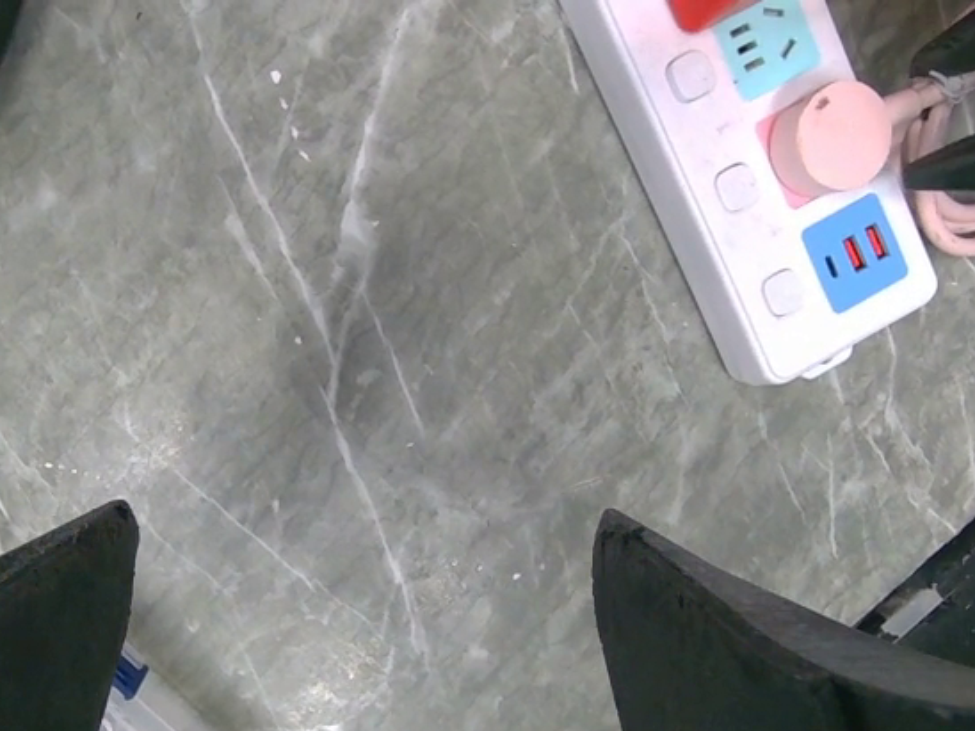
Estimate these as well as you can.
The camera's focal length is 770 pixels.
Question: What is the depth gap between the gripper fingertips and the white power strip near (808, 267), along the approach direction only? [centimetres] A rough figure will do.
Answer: 14 centimetres

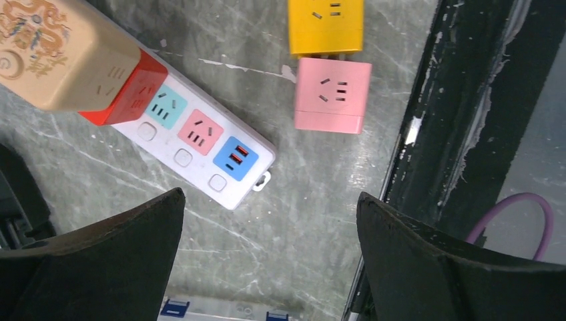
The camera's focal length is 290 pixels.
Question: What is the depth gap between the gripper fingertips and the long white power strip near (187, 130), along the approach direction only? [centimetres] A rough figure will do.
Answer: 12 centimetres

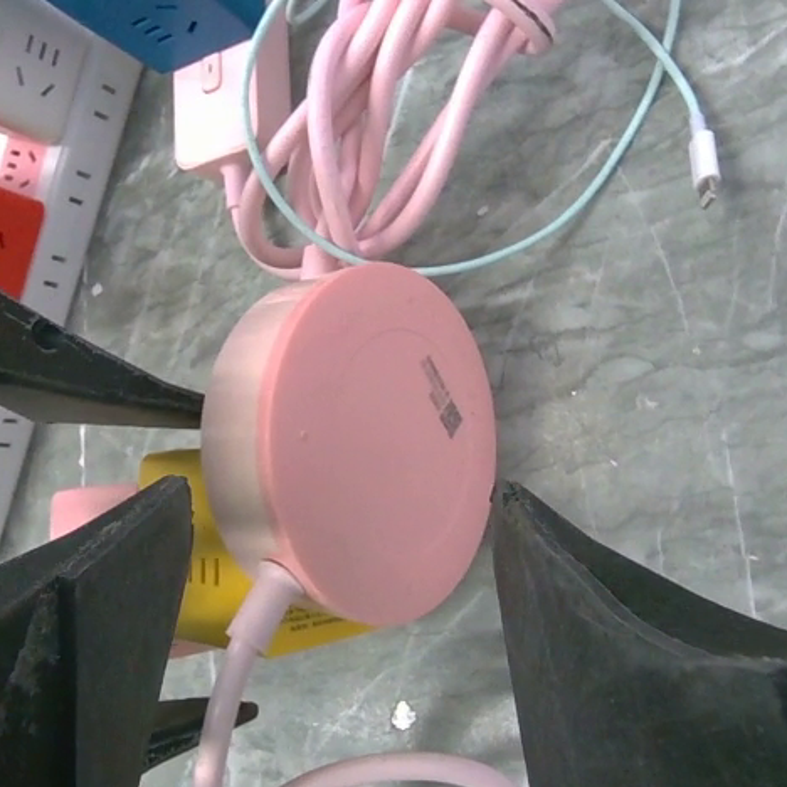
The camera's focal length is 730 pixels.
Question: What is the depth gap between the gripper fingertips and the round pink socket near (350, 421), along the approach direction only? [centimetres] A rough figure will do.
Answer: 4 centimetres

